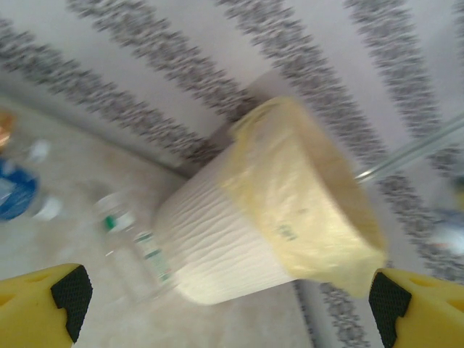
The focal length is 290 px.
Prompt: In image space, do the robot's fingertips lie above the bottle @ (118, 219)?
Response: no

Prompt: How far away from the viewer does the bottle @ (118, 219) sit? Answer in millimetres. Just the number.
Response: 405

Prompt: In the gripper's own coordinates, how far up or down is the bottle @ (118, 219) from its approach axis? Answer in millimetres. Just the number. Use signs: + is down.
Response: 161

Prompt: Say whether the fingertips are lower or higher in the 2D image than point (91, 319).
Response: higher

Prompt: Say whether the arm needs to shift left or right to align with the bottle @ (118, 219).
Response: left

